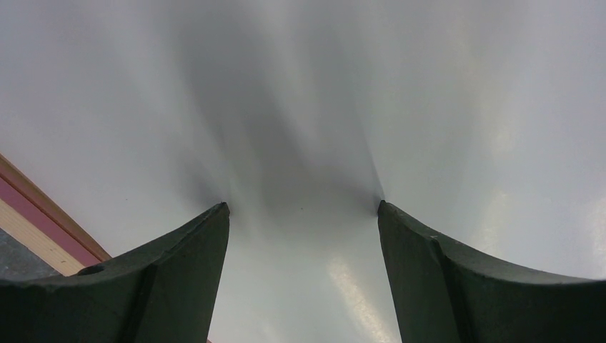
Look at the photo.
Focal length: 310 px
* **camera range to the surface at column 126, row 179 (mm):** 149
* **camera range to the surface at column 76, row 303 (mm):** 50
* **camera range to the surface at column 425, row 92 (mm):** 124
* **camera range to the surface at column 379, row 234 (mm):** 153
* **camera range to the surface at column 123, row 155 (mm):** 143
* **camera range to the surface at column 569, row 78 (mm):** 118
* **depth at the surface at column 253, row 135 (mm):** 136
